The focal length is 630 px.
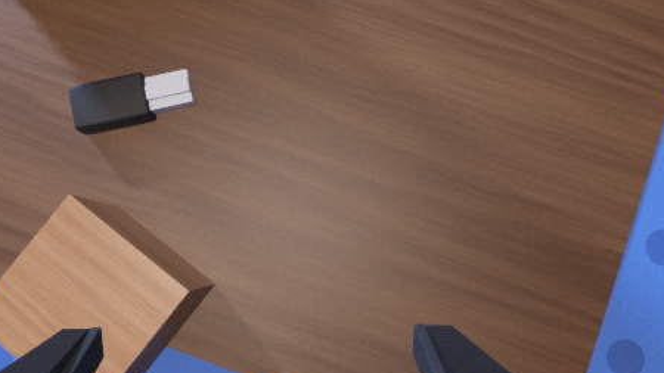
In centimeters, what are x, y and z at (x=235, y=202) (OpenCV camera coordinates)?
(-3.4, 0.6, 21.9)

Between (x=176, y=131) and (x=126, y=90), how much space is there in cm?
2.2

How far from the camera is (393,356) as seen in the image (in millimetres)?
215

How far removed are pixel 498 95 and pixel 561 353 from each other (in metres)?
0.090

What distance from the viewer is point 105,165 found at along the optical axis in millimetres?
220

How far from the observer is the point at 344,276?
21.7 cm

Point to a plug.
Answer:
(129, 100)

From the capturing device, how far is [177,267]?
193 millimetres

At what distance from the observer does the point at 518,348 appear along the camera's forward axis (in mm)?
216

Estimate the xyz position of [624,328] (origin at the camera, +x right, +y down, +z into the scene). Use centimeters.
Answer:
(9.8, 4.7, 21.8)

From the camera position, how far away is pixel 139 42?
0.225m

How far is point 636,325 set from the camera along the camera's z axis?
8.58 inches

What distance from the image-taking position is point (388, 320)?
21.6 centimetres

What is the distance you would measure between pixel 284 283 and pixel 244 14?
9.7cm

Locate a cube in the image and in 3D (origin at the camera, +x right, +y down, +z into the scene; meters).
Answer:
(95,288), at (-0.066, 0.028, 0.172)
